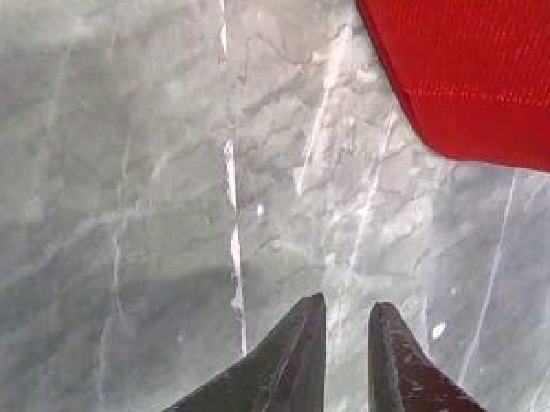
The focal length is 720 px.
Relative to the camera, the spot at pixel <318, 255> sits at a depth of 21.0 cm.
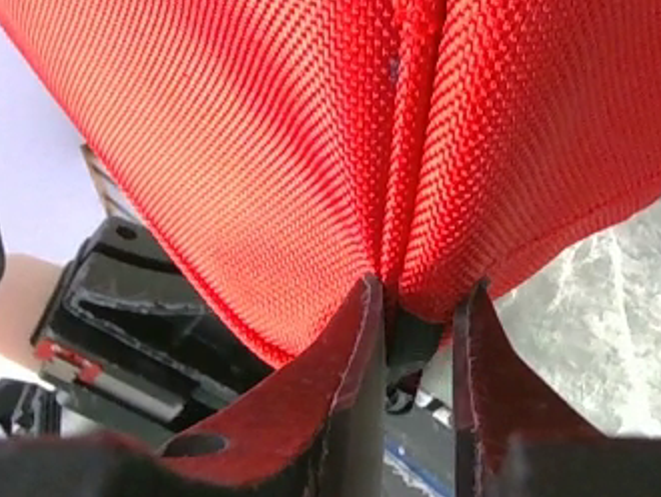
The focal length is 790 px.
Relative to the camera, the spot at pixel <551, 57> sits at a depth of 9.9 cm.
